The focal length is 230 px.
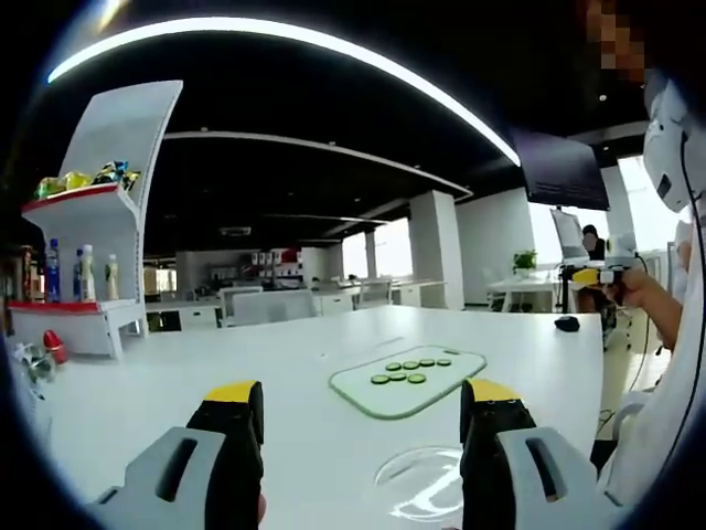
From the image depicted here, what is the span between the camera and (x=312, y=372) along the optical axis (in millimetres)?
456

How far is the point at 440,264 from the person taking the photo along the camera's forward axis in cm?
440.3

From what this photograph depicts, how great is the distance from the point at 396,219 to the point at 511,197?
288.8 cm

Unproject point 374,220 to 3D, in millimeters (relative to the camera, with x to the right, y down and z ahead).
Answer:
(356, -1220, 5740)

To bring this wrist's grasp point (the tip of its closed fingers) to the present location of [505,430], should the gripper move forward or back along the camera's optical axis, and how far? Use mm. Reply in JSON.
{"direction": "back", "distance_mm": 73}

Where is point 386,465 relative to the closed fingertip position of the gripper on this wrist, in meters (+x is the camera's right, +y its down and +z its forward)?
(0.030, 0.151, 0.051)

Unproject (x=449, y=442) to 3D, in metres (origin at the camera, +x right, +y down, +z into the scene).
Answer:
(0.103, 0.199, 0.199)

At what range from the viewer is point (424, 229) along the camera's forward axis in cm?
474.7

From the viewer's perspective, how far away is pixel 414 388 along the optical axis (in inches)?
13.54

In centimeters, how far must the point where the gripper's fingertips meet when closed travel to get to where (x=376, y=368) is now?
36.3

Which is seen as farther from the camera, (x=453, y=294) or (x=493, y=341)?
(x=453, y=294)

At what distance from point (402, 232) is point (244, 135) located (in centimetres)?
434.0

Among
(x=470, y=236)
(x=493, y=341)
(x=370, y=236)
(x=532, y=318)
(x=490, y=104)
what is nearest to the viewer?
(x=493, y=341)

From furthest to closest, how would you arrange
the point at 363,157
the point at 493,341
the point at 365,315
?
1. the point at 363,157
2. the point at 365,315
3. the point at 493,341

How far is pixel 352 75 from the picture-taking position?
5.763 feet

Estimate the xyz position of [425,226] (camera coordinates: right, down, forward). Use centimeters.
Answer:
(136.2, -88.5, 470.4)

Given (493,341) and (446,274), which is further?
(446,274)

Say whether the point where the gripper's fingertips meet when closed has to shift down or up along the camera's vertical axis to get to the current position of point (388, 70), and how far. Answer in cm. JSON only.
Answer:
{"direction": "up", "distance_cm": 169.4}

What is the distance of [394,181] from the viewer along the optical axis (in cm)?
422.7

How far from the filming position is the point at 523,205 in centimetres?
388.7

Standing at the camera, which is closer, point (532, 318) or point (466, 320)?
point (532, 318)

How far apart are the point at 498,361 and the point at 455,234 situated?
4.69m

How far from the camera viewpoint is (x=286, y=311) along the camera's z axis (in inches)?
46.29

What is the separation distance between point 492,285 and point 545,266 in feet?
8.91

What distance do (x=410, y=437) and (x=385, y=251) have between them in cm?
578.5

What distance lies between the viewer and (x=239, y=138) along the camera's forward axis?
2.39m

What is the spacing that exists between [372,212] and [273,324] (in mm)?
4971
